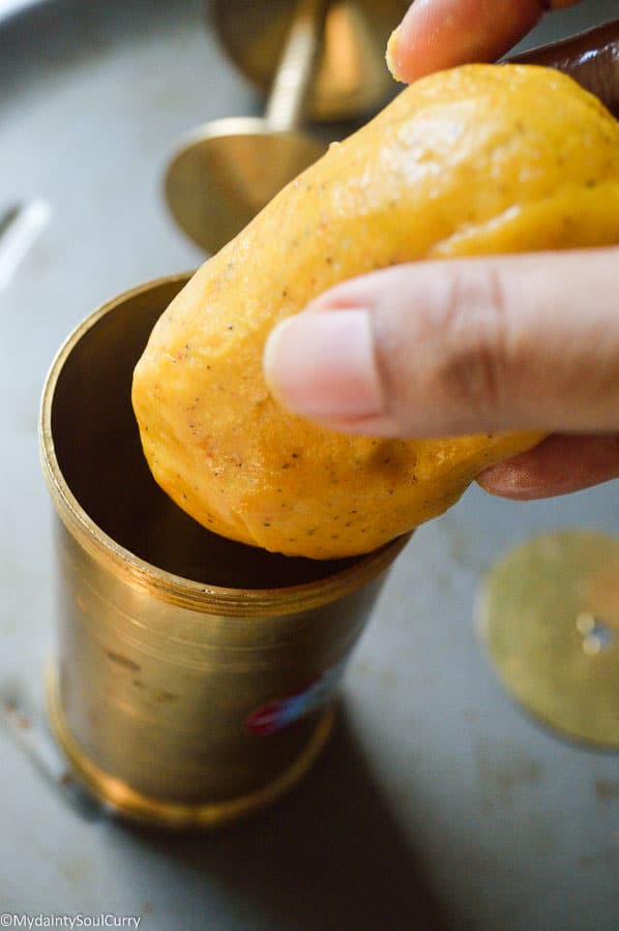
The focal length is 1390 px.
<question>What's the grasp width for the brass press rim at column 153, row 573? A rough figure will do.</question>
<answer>Something like 5 centimetres.</answer>
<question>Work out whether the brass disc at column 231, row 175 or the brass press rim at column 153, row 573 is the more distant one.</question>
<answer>My answer is the brass disc.</answer>
